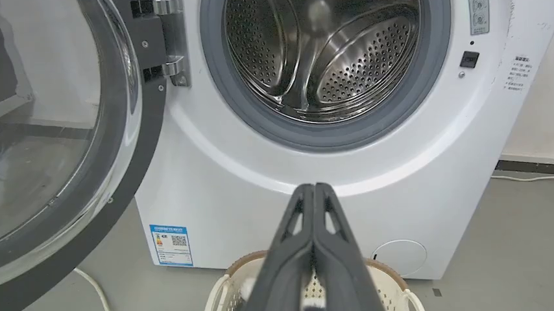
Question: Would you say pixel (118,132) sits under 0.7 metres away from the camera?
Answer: yes

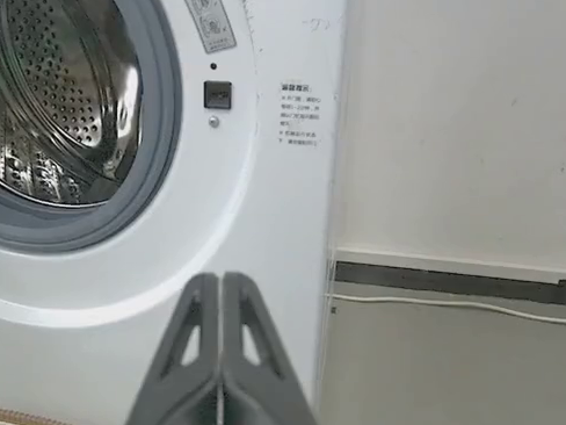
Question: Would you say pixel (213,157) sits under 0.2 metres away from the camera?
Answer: no

